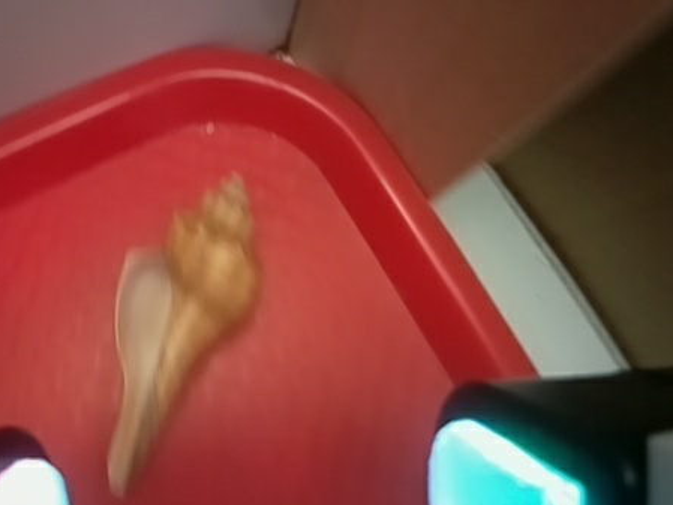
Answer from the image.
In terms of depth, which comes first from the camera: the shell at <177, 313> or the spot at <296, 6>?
the shell at <177, 313>
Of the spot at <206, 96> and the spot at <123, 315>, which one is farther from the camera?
the spot at <206, 96>
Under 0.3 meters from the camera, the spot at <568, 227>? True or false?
true
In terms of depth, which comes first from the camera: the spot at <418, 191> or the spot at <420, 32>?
the spot at <420, 32>
